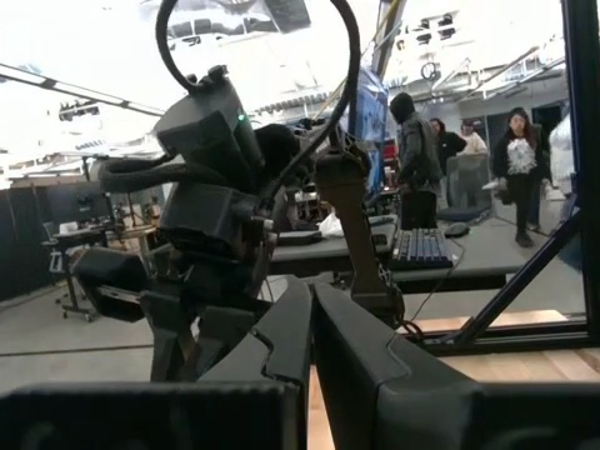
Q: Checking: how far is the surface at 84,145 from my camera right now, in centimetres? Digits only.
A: 479.1
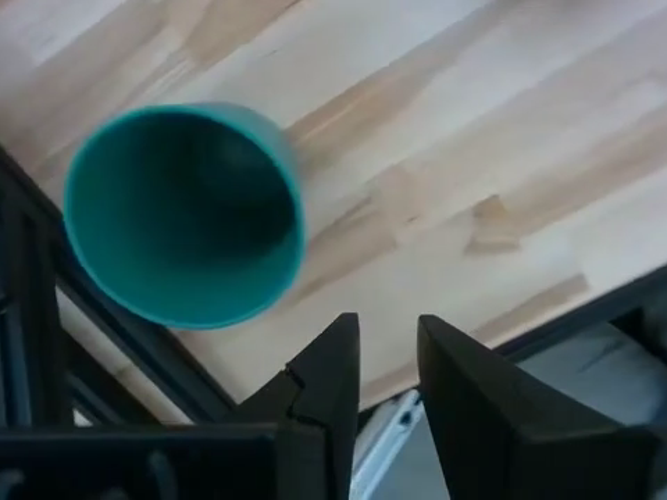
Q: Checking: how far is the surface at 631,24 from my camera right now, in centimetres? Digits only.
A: 21.9
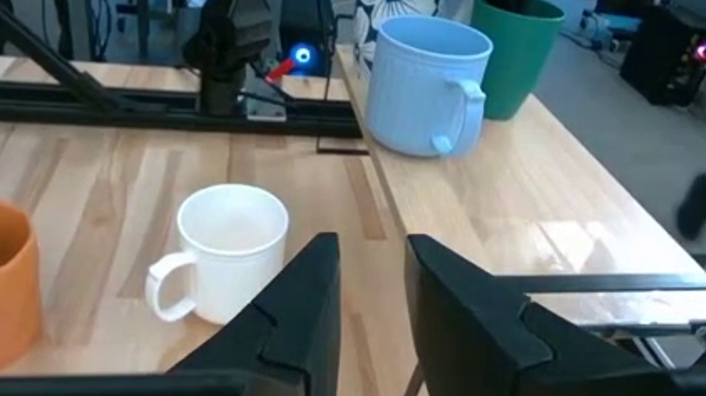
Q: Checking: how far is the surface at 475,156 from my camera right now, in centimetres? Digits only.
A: 44.5
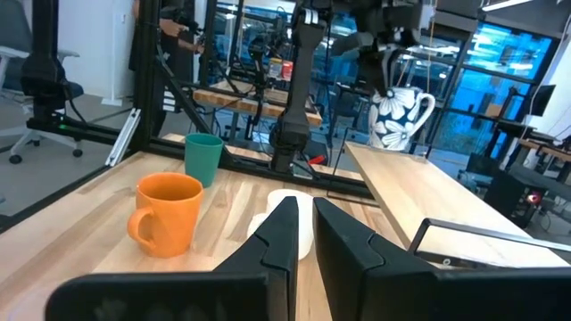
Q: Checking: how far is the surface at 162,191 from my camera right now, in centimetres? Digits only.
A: 42.8
